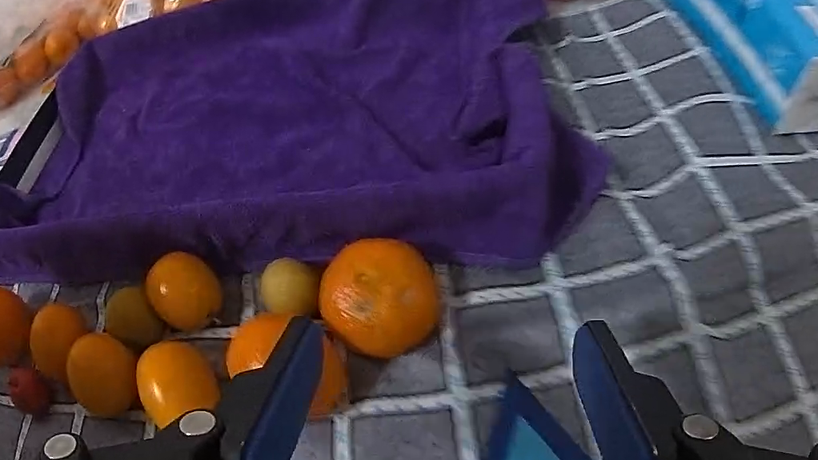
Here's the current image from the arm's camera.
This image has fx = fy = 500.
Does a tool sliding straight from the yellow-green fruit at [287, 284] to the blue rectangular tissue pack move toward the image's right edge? yes
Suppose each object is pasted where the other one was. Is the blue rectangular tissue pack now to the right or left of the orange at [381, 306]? left
